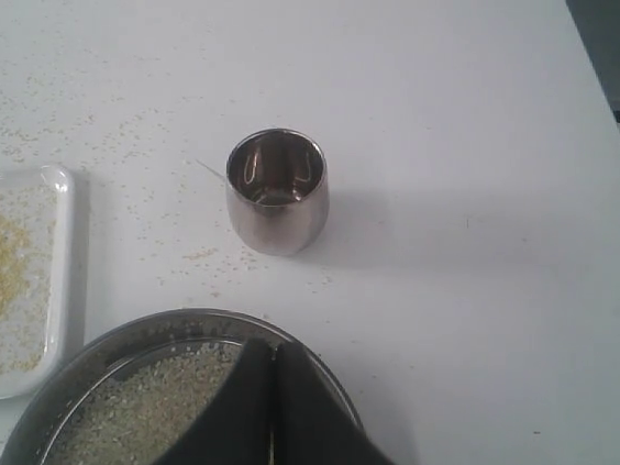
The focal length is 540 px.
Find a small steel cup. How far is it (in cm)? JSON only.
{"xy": [275, 169], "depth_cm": 40.7}
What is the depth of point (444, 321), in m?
0.381
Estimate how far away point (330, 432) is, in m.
0.081
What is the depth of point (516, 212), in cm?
42.3
